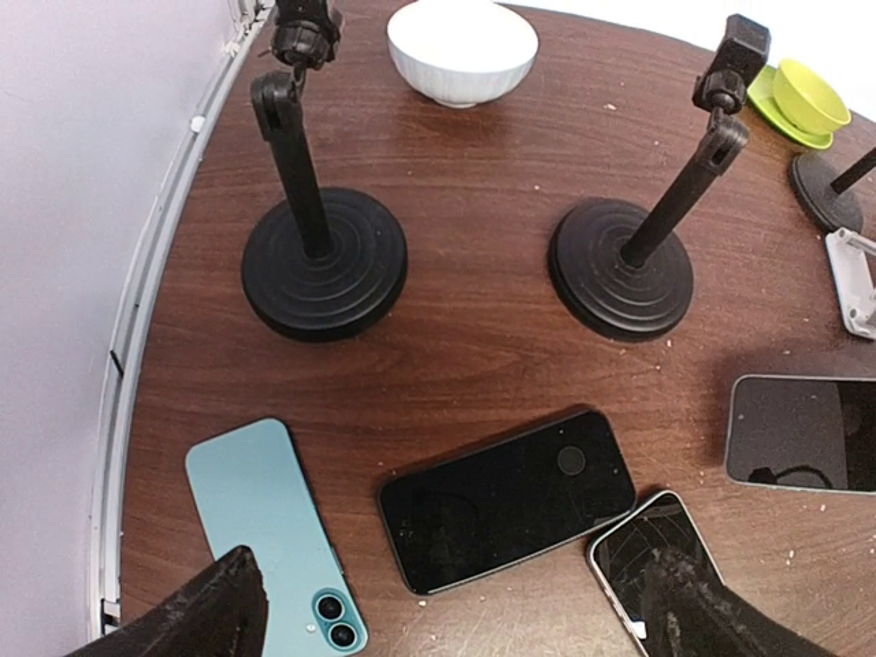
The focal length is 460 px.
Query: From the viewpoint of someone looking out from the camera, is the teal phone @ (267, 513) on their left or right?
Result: left
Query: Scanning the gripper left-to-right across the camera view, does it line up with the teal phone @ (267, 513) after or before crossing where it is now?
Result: before
